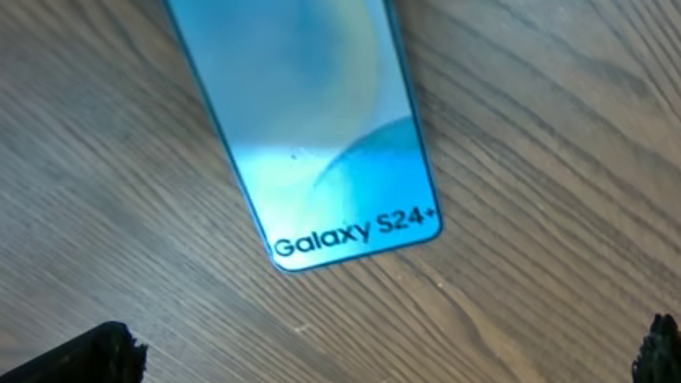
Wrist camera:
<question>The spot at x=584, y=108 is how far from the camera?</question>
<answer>The camera is 8.1 in from the spot at x=584, y=108.</answer>
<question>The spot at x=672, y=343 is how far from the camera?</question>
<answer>The camera is 3.3 in from the spot at x=672, y=343.</answer>
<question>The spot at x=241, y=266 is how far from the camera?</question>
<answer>The camera is 9.7 in from the spot at x=241, y=266.</answer>
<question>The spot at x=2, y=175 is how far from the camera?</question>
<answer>The camera is 9.0 in from the spot at x=2, y=175.</answer>
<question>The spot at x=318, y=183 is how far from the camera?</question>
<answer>The camera is 8.5 in from the spot at x=318, y=183.</answer>
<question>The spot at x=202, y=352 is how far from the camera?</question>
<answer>The camera is 10.6 in from the spot at x=202, y=352.</answer>
